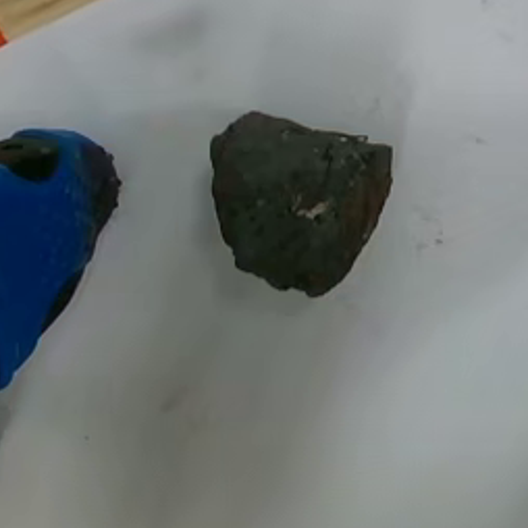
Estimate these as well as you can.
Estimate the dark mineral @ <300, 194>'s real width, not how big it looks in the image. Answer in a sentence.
The real-world width of the dark mineral @ <300, 194> is close to 2.3 centimetres.
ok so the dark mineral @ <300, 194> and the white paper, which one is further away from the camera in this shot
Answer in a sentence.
Between the dark mineral @ <300, 194> and the white paper, the object deeper in the scene is the white paper.
